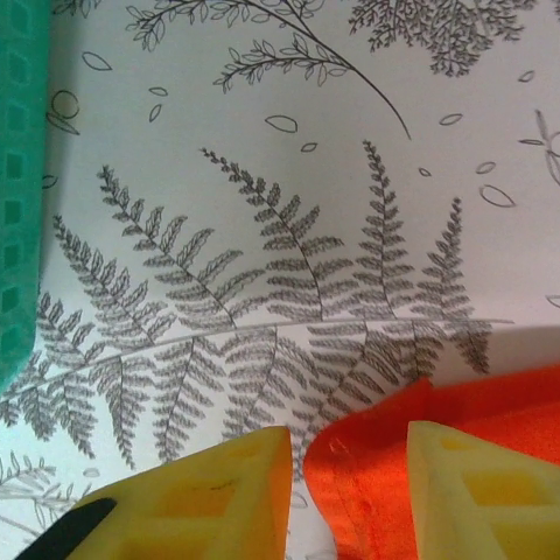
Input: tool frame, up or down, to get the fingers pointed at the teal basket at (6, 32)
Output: It's up.
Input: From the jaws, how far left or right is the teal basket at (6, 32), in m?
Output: Approximately 0.076 metres left.
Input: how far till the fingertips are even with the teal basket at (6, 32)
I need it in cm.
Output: Around 4.5 centimetres to go.
